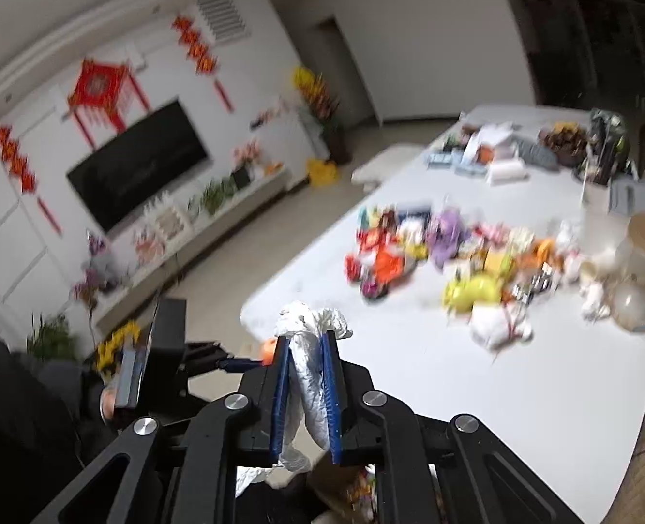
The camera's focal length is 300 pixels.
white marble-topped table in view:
Yes
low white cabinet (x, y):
(198, 232)
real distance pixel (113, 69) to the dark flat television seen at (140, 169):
1.0 m
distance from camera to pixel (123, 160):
2.0 m
